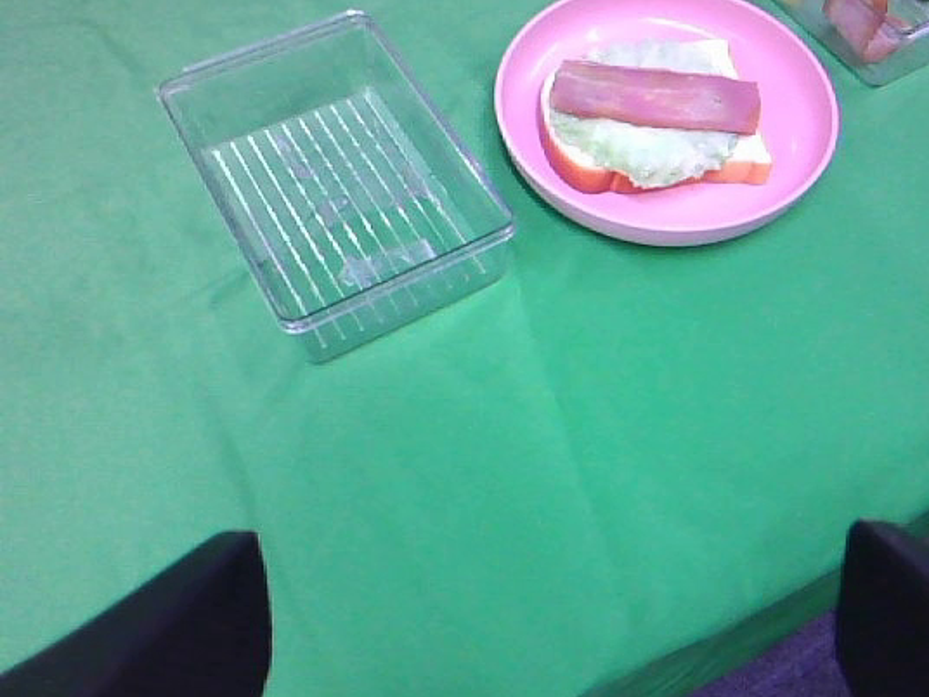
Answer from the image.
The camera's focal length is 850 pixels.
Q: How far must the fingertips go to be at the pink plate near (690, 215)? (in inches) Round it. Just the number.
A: 17
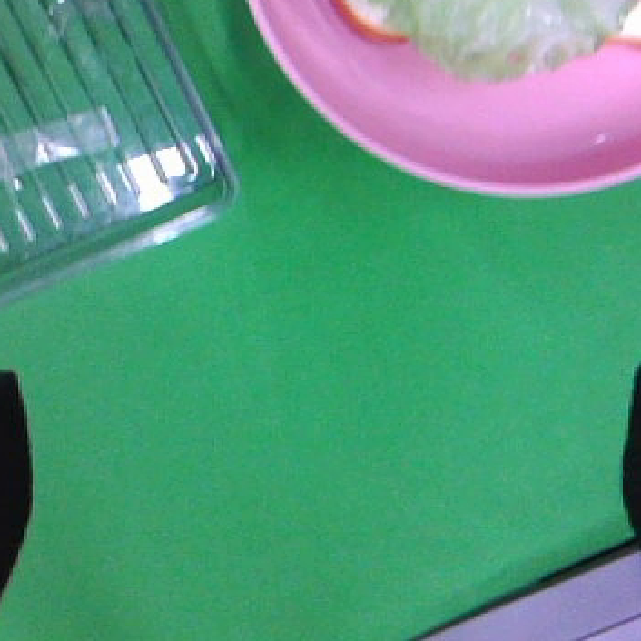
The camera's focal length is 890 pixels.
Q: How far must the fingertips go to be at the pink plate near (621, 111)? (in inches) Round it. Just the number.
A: 10
